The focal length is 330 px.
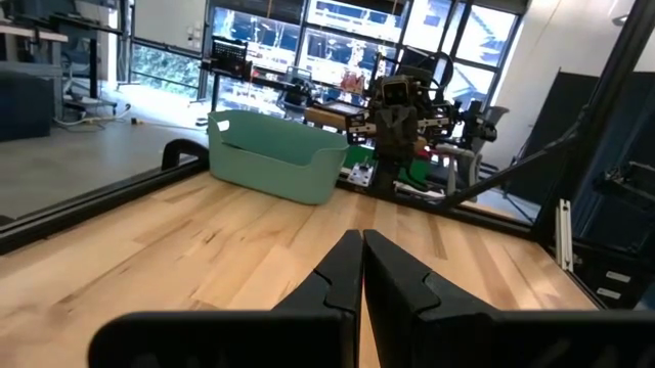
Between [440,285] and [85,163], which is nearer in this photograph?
[440,285]

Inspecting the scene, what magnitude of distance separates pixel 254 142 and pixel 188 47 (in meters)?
4.819

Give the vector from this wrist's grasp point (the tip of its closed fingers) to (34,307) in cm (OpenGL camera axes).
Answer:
(-26.6, -8.4, -17.3)

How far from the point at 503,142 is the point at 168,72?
16.197 ft

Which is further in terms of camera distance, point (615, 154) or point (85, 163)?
point (615, 154)

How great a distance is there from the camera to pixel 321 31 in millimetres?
4599

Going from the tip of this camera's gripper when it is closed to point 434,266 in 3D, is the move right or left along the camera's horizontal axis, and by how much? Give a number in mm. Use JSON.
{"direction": "right", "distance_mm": 152}

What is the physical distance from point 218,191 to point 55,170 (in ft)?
8.421

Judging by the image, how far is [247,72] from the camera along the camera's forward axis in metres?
4.430

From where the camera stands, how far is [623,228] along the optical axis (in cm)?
267.4

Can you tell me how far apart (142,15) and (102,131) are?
2264 mm

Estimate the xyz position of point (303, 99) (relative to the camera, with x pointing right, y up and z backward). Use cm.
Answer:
(-38.1, 121.8, -460.4)

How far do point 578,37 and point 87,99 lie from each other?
589.9 cm

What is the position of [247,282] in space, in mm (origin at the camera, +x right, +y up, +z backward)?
(-96, -109, -378)

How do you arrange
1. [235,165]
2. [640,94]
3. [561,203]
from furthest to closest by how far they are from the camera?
1. [640,94]
2. [561,203]
3. [235,165]

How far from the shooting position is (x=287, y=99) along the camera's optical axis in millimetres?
4626

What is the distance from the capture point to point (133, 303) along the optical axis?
12.26 inches

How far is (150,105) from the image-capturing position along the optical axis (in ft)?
15.497

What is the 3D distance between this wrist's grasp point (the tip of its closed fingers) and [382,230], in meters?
0.500

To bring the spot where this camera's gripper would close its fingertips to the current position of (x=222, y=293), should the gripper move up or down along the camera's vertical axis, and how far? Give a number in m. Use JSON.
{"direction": "down", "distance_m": 0.095}

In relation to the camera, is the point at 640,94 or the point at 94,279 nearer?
the point at 94,279

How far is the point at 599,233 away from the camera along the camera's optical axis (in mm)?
2905

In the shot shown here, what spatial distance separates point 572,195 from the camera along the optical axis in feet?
2.239

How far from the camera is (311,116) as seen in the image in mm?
2104

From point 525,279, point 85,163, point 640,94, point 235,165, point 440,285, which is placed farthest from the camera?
point 640,94

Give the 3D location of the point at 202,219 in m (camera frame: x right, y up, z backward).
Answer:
(-0.191, -0.047, -0.492)

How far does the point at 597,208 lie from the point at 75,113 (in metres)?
5.424
